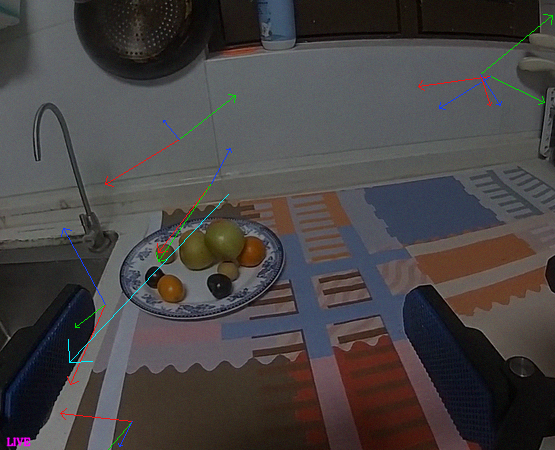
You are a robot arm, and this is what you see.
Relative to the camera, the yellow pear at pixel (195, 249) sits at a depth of 46.3 cm.
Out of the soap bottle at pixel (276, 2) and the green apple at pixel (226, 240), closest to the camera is the green apple.
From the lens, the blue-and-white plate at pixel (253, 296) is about 41.9 cm away.
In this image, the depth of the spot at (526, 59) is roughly 57.8 cm.
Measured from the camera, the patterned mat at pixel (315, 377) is 33.2 cm away.
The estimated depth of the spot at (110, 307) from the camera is 42.9 cm.
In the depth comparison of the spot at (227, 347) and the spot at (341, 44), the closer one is the spot at (227, 347).
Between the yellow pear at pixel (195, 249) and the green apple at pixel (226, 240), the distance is 4.8 cm.
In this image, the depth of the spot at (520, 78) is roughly 62.2 cm.
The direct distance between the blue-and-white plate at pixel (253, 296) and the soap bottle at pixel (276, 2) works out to 43.9 cm.
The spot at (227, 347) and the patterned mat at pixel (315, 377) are 9.7 cm apart.
